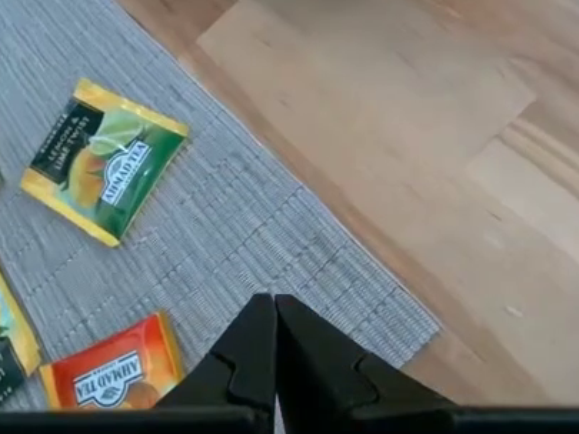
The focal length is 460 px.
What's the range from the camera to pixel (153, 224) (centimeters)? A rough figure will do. About 19 cm.
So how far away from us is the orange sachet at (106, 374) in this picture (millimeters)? About 175 mm.
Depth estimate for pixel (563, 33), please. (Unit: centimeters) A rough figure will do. About 18 cm.
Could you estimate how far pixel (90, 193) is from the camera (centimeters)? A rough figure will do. About 21 cm.
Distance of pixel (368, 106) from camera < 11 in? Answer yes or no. Yes.
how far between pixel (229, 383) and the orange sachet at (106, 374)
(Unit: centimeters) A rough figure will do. About 14 cm.
